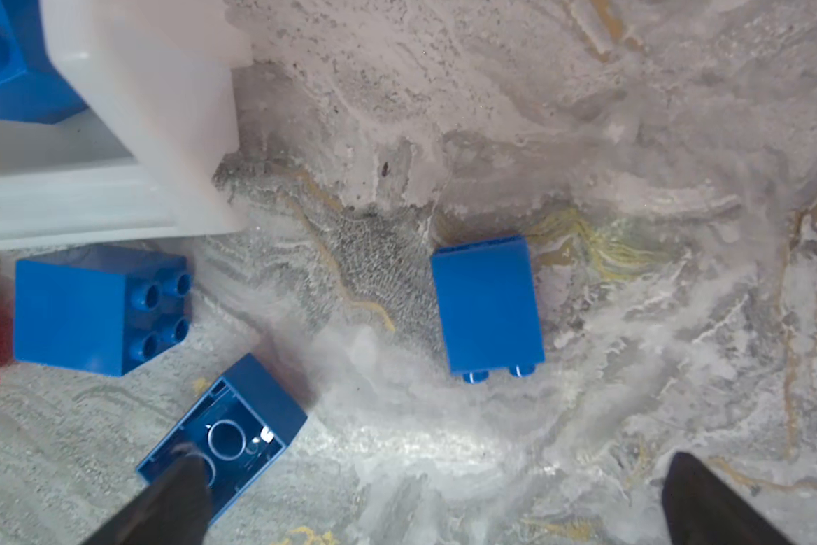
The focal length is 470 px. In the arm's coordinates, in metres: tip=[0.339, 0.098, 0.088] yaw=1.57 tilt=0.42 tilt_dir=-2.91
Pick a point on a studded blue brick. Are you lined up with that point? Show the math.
Studded blue brick: at (485, 305)
Spot straight below the gripper: (445, 364)
Gap right in the image ≈ 0.013 m
Gap up in the image ≈ 0.019 m
Image right, in the arm's axes = (cos(yaw), sin(yaw)) = (cos(1.57), sin(1.57)) = (0.001, 1.000)
Image up, in the arm's axes = (-sin(yaw), cos(yaw)) = (-1.000, 0.001)
Move = gap right * image right + gap up * image up = 0.013 * (0.001, 1.000) + 0.019 * (-1.000, 0.001) = (-0.019, 0.013) m
Goal = tip + move = (0.339, 0.098) + (-0.019, 0.013) = (0.320, 0.111) m
Distance to move = sqrt((-0.019)^2 + 0.013^2) = 0.023 m
Lined up (within 0.02 m)? 0.023 >= 0.02, so no
